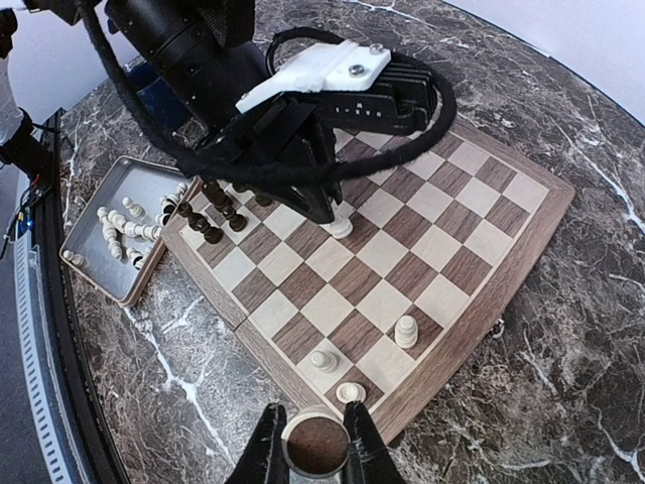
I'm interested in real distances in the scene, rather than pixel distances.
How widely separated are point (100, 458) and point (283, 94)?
37.2cm

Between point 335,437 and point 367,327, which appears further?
point 367,327

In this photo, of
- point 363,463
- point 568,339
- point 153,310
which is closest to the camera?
point 363,463

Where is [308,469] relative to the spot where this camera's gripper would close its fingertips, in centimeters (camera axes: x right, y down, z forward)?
(-0.1, 0.0, -2.5)

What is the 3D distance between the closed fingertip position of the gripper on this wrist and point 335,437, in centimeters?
2.1

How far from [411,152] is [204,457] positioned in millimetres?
282

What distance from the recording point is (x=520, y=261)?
23.2cm

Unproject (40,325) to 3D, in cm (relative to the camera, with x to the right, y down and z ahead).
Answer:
(-35.7, 10.8, 34.7)

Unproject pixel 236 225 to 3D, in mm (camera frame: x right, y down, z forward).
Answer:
(-68, -15, 303)

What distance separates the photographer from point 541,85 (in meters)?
0.339

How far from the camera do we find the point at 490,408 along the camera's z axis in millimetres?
219

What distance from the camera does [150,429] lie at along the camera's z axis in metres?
0.267

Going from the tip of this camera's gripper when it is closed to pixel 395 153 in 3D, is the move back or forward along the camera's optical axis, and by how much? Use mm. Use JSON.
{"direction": "forward", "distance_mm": 31}

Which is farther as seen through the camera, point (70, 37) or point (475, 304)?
point (70, 37)

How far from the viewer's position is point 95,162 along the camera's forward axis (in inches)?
18.35

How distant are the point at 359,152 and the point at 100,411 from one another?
14.73 inches

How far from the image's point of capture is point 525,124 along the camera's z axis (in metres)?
0.320

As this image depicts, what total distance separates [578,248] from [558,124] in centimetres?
15.7

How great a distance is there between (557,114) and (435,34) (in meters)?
0.212

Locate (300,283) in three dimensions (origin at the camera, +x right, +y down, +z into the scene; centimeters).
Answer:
(-1.0, 3.2, 27.1)

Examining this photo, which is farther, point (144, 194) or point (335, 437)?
point (144, 194)

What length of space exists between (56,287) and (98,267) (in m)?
0.086

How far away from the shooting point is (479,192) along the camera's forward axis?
268 millimetres

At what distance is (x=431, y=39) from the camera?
41.4cm

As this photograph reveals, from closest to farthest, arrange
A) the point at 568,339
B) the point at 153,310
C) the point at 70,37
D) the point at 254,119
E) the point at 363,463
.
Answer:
the point at 363,463 < the point at 254,119 < the point at 568,339 < the point at 153,310 < the point at 70,37

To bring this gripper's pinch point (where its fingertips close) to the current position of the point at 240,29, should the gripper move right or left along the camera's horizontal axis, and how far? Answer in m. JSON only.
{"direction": "left", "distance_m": 0.040}

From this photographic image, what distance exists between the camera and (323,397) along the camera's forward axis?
0.742ft
